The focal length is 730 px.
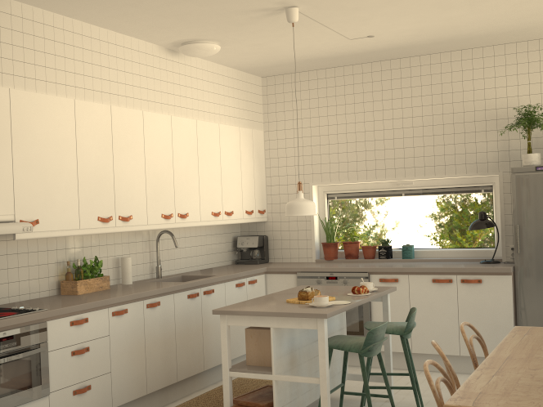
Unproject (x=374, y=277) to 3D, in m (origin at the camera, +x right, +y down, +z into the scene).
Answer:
(0.94, 0.67, 6.61)

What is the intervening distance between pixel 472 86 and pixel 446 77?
259 millimetres

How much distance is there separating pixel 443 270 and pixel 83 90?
11.0ft

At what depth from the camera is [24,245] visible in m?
5.02

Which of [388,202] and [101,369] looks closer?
[101,369]

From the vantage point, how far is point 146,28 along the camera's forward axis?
5448 mm

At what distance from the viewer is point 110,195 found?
5368mm

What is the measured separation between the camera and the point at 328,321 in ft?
17.5

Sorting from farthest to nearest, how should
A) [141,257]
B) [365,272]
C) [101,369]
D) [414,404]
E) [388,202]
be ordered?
[388,202] > [365,272] > [141,257] > [414,404] > [101,369]

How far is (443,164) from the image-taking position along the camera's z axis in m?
6.88

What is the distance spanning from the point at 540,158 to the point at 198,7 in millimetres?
3178

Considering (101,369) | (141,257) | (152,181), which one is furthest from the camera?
(141,257)

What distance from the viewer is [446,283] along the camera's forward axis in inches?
249

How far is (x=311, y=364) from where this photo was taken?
16.6ft

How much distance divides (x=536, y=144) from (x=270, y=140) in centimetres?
264

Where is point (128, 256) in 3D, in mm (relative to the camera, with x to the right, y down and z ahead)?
(-1203, 445, 6069)

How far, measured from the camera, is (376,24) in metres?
5.67

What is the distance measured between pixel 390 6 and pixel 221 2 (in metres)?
1.22

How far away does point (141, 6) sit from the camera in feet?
16.0

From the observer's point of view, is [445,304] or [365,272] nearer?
[445,304]

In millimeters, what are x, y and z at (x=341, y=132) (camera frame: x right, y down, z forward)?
(701, -710, 7323)

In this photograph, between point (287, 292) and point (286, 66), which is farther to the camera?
point (286, 66)

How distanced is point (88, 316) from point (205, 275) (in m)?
1.82
